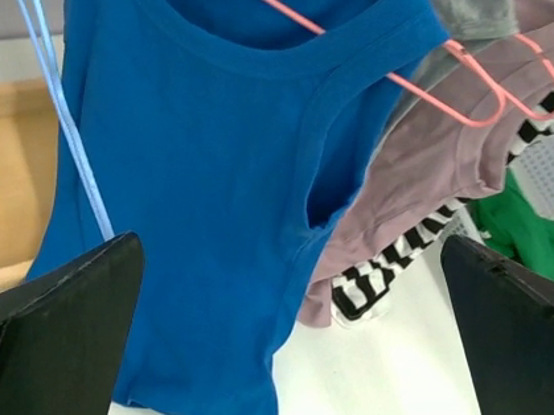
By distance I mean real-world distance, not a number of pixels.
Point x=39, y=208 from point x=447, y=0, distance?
48.5cm.

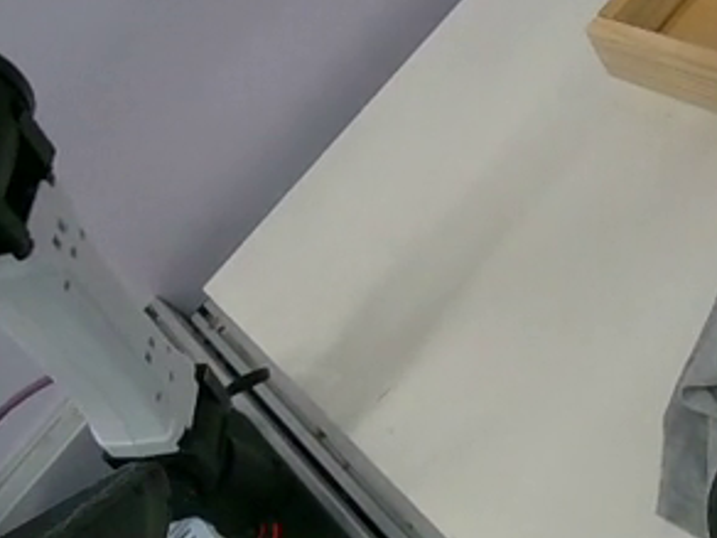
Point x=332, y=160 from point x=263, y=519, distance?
37.2cm.

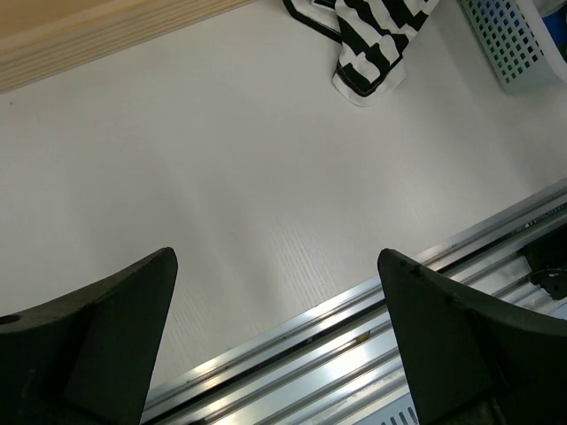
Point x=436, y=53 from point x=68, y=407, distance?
49.5cm.

